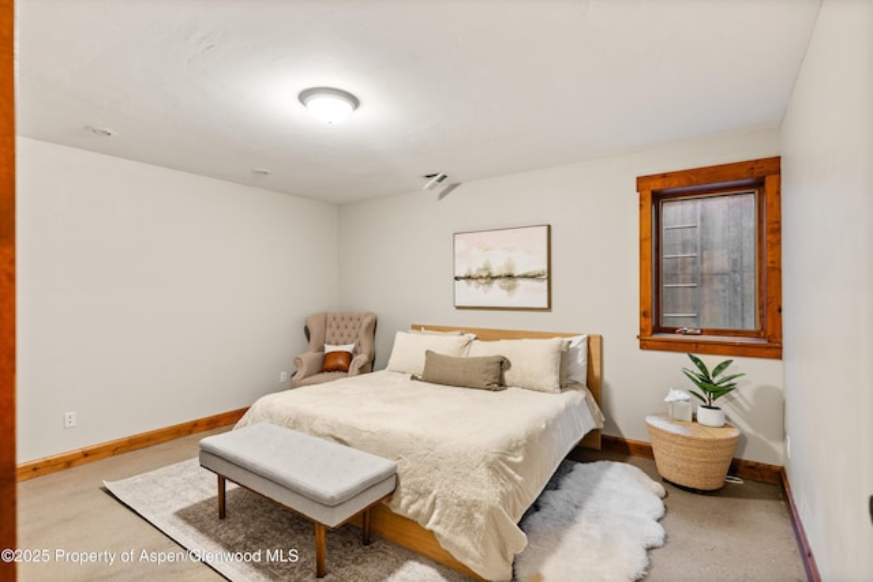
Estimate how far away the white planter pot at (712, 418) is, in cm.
291.2
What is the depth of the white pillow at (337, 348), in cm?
477.0
